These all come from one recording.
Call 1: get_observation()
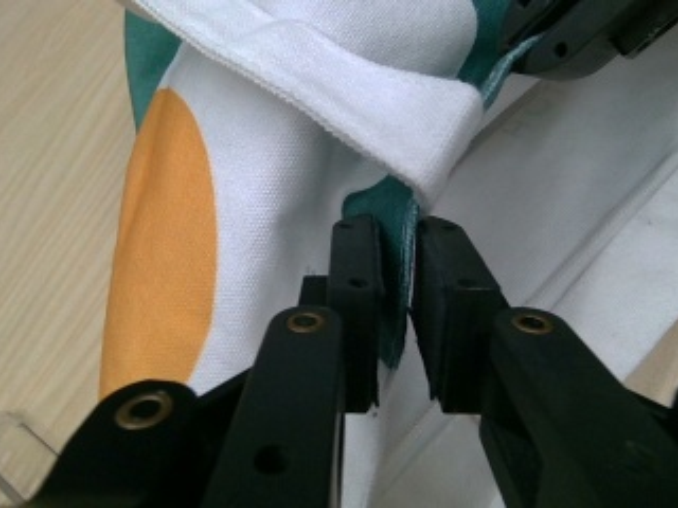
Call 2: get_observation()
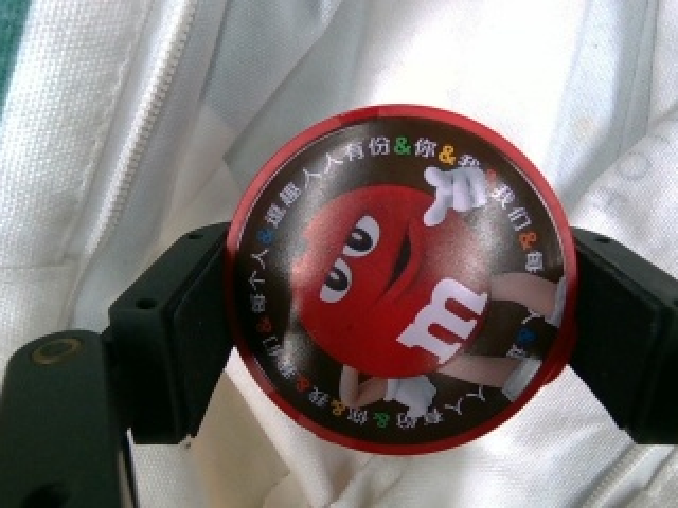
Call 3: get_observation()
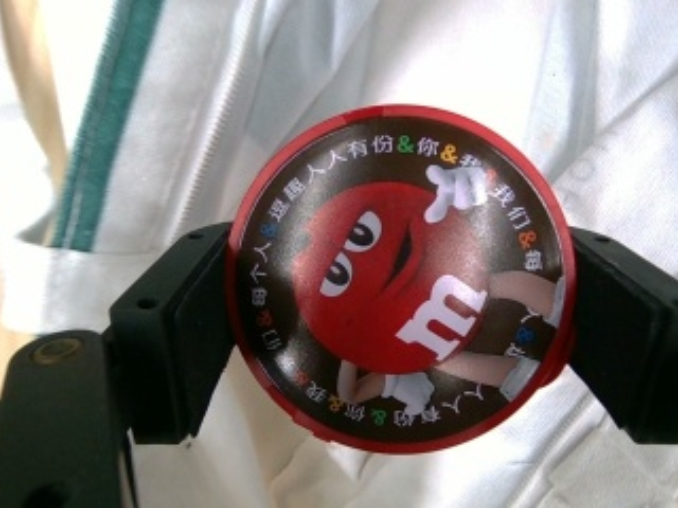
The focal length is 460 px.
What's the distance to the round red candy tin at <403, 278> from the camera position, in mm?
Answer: About 75 mm.
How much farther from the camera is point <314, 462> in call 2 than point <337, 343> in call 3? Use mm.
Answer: 49 mm.
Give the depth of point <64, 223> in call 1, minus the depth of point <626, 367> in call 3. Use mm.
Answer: 180 mm.
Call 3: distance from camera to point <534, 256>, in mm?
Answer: About 74 mm.
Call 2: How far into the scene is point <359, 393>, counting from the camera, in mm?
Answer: About 78 mm.
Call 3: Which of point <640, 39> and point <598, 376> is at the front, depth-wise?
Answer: Point <598, 376>.
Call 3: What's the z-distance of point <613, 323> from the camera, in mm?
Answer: About 67 mm.
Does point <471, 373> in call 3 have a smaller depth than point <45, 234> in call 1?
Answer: Yep.
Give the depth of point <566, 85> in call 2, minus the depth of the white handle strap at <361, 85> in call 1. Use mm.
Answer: 55 mm.
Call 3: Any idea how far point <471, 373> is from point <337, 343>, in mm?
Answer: About 23 mm.
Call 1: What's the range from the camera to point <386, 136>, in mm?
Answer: About 83 mm.
